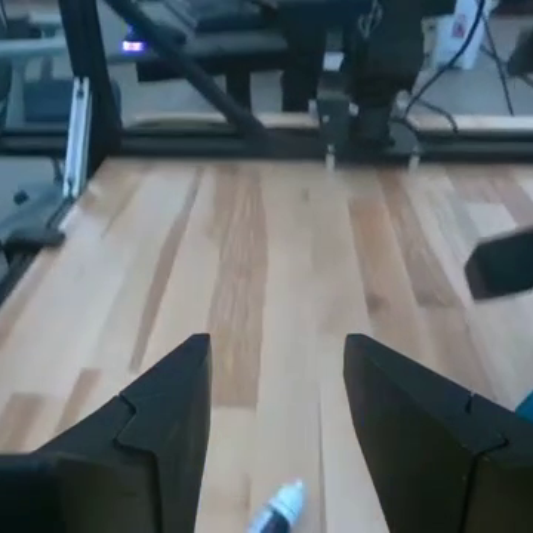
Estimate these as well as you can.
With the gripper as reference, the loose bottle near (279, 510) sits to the right.
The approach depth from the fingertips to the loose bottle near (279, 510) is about 0.10 m.
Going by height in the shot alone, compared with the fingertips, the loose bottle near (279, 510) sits lower.
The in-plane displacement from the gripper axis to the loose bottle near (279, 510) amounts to 0.01 m right and 0.16 m down.
